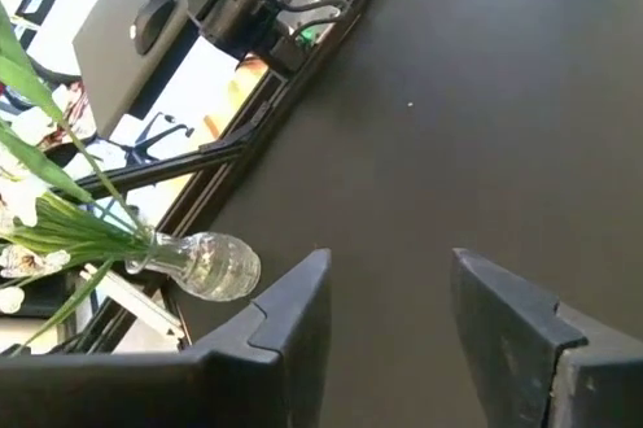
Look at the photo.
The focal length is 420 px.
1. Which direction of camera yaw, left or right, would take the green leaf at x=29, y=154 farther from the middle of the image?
right
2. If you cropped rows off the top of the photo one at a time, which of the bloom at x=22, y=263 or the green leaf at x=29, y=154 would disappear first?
the green leaf
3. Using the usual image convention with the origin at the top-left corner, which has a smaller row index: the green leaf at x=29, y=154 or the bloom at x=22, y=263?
the green leaf
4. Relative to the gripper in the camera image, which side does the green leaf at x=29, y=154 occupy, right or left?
left
